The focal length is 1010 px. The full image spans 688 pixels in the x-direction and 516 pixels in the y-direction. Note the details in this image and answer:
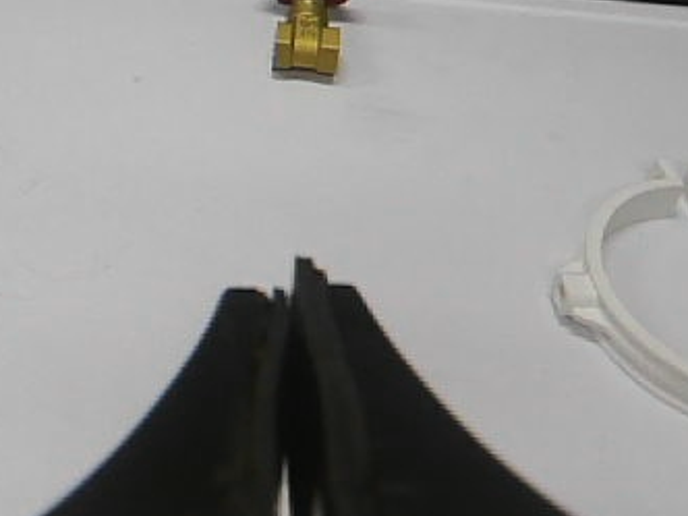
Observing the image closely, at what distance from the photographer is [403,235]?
0.454 meters

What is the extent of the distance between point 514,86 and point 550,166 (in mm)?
62

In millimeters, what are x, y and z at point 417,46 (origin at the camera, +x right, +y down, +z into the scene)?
(41, -116, 554)

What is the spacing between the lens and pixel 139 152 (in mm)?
467

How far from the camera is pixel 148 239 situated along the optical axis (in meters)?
0.432

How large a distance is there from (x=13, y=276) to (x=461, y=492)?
357 millimetres

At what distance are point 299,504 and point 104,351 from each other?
0.282 meters

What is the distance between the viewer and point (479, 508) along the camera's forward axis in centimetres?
7.7

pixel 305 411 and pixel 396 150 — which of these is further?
pixel 396 150

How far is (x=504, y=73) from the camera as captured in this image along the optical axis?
1.793 ft

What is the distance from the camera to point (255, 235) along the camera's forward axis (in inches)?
17.40

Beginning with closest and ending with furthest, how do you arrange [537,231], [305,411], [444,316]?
[305,411] < [444,316] < [537,231]

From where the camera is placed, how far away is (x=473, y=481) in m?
0.082

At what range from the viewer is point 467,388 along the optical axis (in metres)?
0.404

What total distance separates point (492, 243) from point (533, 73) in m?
0.135

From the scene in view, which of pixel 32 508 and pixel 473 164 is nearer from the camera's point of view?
pixel 32 508

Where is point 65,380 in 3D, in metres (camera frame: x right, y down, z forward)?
(-0.103, 0.045, 0.380)

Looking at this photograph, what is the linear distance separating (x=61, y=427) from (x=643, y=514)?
0.206 metres

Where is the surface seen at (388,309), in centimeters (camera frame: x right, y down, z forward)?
(1.8, 2.1, 42.6)

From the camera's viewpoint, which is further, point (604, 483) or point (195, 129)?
point (195, 129)

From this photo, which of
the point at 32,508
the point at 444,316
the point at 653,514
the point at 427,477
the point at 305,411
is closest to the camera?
the point at 427,477

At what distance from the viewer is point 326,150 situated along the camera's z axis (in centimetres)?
48.7

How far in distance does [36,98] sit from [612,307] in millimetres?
281
